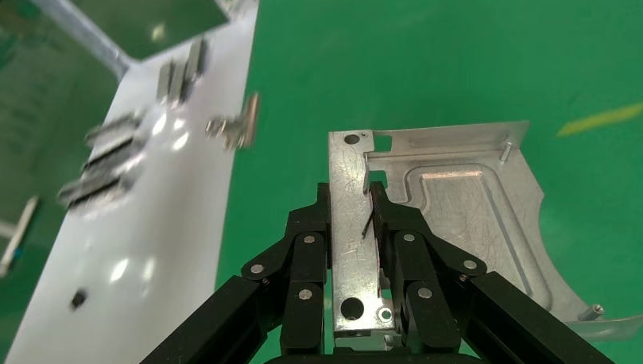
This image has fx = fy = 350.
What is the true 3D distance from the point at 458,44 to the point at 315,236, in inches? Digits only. 11.6
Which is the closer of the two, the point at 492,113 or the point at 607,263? point at 607,263
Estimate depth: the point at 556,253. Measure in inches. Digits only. 8.8
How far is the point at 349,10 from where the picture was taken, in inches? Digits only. 16.6
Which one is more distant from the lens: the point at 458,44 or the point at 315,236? point at 458,44
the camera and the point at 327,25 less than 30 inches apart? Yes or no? Yes
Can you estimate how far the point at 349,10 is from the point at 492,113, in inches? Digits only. 9.1
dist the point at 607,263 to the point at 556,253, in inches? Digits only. 1.1
